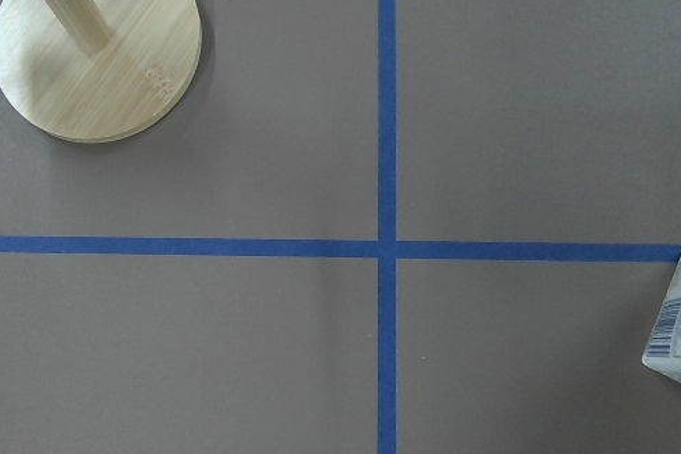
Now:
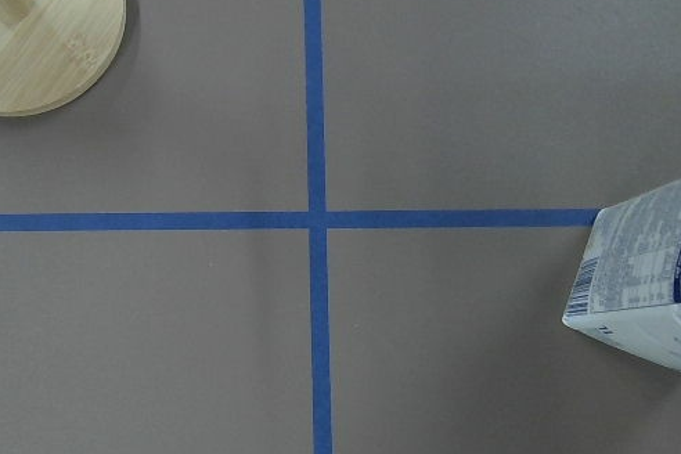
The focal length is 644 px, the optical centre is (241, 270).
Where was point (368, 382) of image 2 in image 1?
[435, 415]
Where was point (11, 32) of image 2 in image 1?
[91, 62]
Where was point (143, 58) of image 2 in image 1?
[217, 86]
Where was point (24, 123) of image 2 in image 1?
[102, 149]
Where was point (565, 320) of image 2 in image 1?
[645, 361]
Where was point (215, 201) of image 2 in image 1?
[284, 228]
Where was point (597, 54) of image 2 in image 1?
out of view
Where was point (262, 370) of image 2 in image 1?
[327, 398]
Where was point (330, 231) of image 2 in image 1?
[399, 261]
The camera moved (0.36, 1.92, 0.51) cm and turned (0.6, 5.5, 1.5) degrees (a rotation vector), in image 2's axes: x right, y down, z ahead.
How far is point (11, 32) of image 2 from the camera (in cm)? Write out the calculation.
In image 1: (91, 62)
Lens distortion: small
With the camera's turn undone = (91, 62) rotated by (-0.6, -5.5, -1.5) degrees = (19, 69)
Shift in y = 69 − 32 = 37 px
Pixels from centre = 69 − 270 = -201 px
Depth = (focal length × move down − pixels from centre × move ahead) / shift = (644 × 1.92 − (-201) × 0.51) / 37 = (1236.48 − (-102.51)) / 37 = 1338.99 / 37 = 36.2 cm
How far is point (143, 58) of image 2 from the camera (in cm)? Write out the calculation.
In image 1: (217, 86)
Lens distortion: small
With the camera's turn undone = (217, 86) rotated by (-0.6, -5.5, -1.5) degrees = (150, 93)
Shift in y = 93 − 58 = 35 px
Pixels from centre = 93 − 270 = -177 px
Depth = (focal length × move down − pixels from centre × move ahead) / shift = (644 × 1.92 − (-177) × 0.51) / 35 = (1236.48 − (-90.27)) / 35 = 1326.75 / 35 = 37.9 cm
